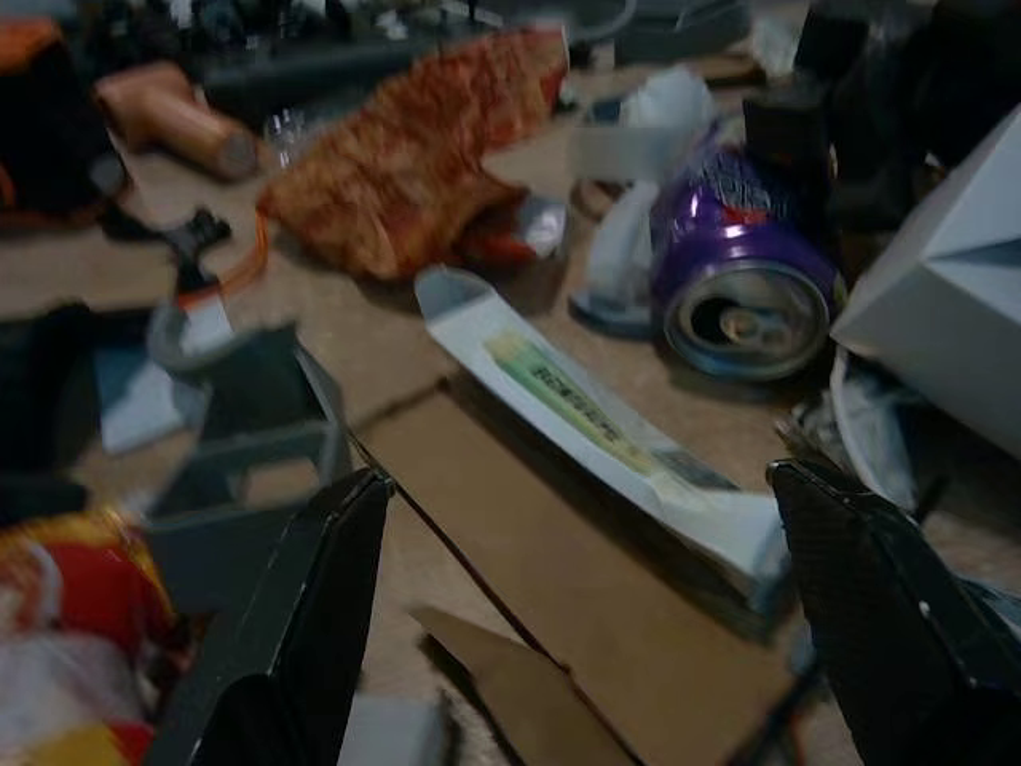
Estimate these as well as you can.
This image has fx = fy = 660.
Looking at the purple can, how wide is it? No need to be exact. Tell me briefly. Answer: Somewhere near 3 inches.
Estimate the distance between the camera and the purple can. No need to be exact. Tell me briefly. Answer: 8 inches.
